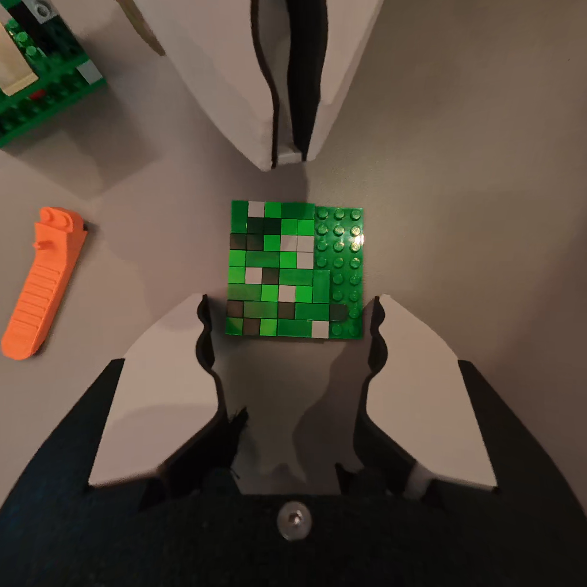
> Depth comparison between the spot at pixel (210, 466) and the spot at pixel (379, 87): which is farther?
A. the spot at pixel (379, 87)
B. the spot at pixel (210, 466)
A.
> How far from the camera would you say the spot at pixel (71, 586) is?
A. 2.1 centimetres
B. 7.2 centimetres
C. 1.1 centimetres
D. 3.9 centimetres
D.
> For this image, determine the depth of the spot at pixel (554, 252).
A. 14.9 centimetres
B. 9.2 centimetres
A.
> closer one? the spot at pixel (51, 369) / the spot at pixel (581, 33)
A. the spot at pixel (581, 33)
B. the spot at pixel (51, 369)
B.
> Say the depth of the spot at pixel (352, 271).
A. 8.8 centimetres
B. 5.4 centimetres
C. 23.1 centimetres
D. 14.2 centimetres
D.
